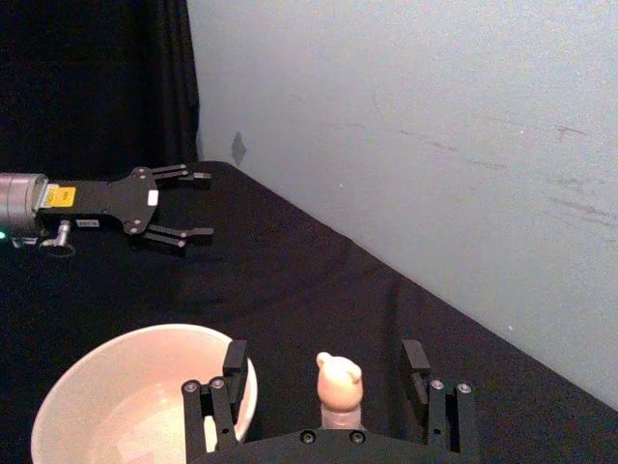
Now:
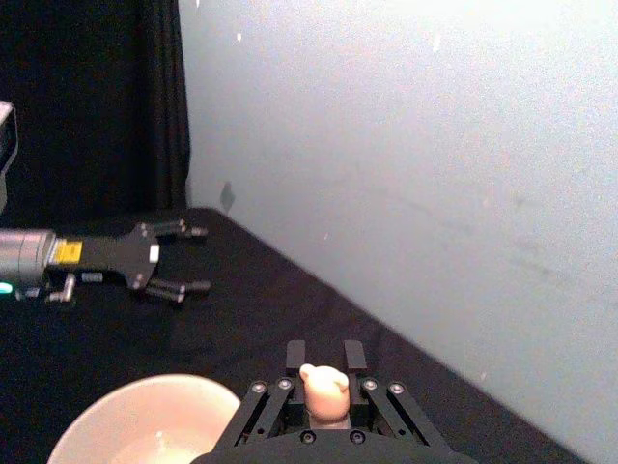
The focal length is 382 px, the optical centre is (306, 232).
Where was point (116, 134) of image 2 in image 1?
[119, 84]
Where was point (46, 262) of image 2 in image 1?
[38, 207]
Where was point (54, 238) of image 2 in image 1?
[46, 182]
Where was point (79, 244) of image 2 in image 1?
[73, 188]
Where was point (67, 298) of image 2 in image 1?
[61, 244]
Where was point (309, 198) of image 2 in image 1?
[322, 144]
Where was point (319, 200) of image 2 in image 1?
[332, 145]
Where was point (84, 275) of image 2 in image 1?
[79, 220]
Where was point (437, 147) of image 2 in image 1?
[467, 74]
